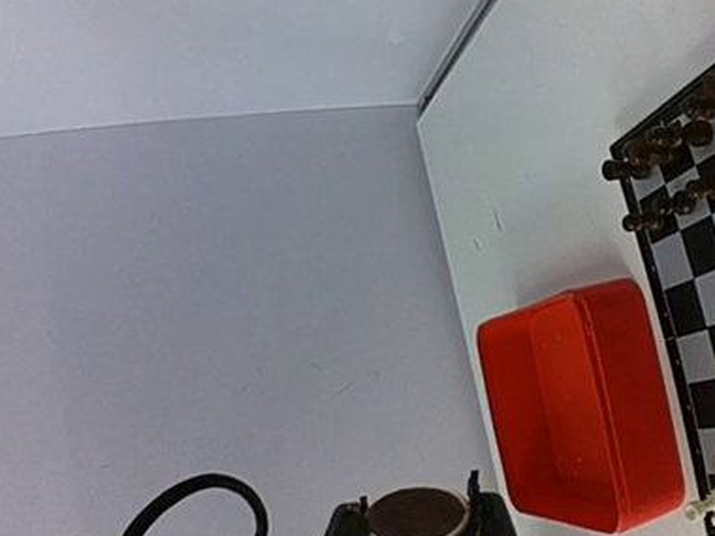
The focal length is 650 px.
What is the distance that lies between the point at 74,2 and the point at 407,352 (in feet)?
1.76

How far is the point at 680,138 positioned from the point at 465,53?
0.38 metres

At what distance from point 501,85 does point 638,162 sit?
26.9cm

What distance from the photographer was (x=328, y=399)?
2.444ft

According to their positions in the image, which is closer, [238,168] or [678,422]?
[678,422]

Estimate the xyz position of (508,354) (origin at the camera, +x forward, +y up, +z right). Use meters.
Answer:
(0.604, -0.084, 0.143)

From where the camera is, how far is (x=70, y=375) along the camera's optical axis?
0.69 m

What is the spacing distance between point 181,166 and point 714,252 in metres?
0.63

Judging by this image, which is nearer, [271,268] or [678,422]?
[678,422]

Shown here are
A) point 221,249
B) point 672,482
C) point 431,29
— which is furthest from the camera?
point 221,249

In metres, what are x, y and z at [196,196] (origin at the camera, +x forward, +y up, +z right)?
(0.778, 0.085, -0.199)

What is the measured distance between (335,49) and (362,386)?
0.39 metres

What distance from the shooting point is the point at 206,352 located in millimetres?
731

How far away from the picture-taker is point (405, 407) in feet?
2.49

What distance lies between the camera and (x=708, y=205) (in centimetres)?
34.1

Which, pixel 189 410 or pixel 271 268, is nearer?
pixel 189 410

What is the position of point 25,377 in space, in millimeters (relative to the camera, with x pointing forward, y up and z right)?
(679, -132, -384)

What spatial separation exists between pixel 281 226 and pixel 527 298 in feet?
1.06

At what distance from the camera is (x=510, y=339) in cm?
60.8

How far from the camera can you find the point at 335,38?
2.249 feet

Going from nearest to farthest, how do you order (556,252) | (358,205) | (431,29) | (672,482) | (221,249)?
(672,482), (556,252), (431,29), (221,249), (358,205)

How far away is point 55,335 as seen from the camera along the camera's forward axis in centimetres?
69.8

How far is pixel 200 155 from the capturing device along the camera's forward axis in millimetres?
793
